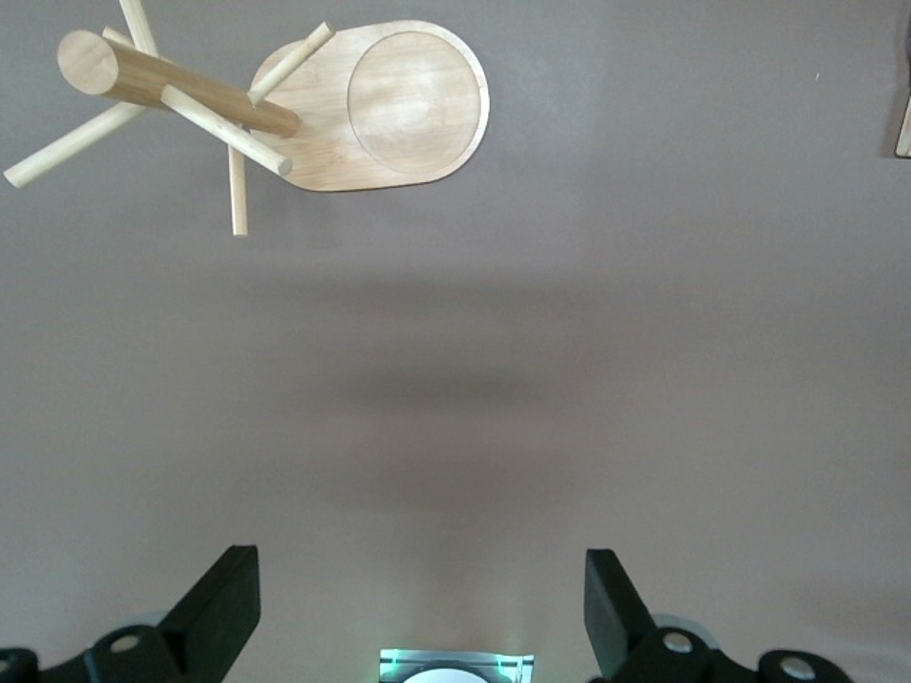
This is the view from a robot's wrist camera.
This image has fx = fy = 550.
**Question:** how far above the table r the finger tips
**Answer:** 41.0 cm.

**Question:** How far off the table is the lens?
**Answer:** 54.7 cm.

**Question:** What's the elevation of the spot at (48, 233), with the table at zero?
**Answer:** 0.0 cm.

